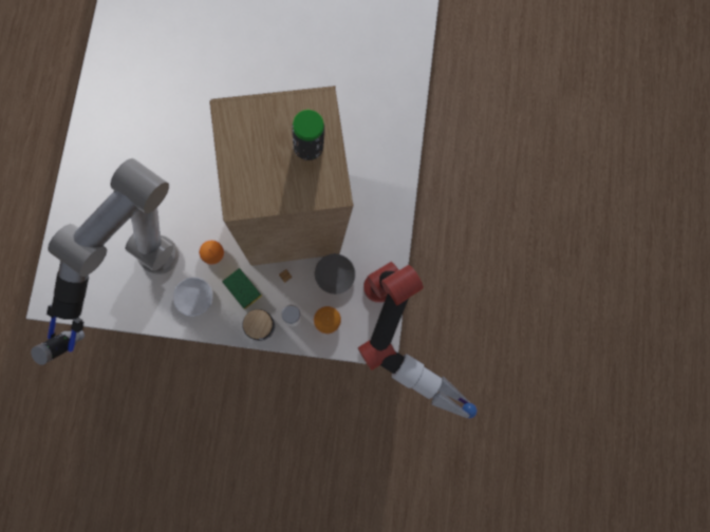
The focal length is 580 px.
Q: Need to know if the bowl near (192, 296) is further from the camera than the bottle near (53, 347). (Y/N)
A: Y
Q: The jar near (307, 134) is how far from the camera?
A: approximately 1.10 m
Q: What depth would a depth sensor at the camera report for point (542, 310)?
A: approximately 2.68 m
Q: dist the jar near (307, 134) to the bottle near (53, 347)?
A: approximately 0.87 m
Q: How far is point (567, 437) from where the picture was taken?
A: approximately 2.59 m
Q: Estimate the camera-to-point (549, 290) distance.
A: approximately 2.69 m
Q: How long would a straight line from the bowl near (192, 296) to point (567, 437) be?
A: approximately 1.81 m
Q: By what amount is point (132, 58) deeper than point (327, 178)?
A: approximately 0.60 m
